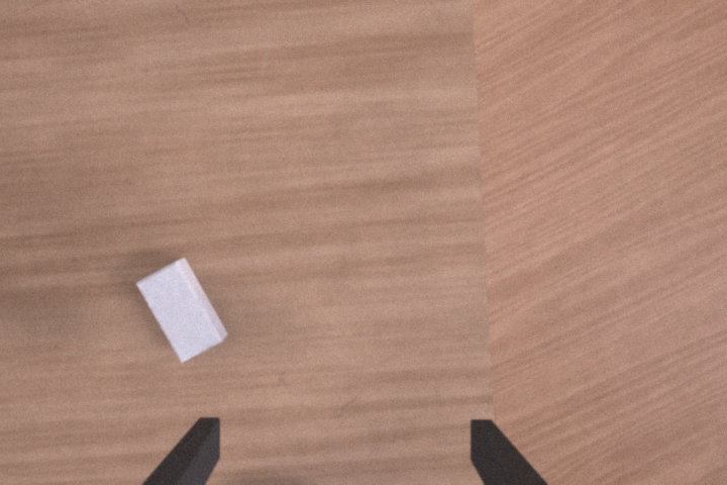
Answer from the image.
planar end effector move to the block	0.06 meters to the left, 0.03 meters up
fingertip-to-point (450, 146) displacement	0.04 meters to the right, 0.10 meters up, 0.04 meters forward
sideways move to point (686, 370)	0.14 meters to the right
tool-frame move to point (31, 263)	0.13 meters to the left, 0.05 meters up, 0.04 meters forward
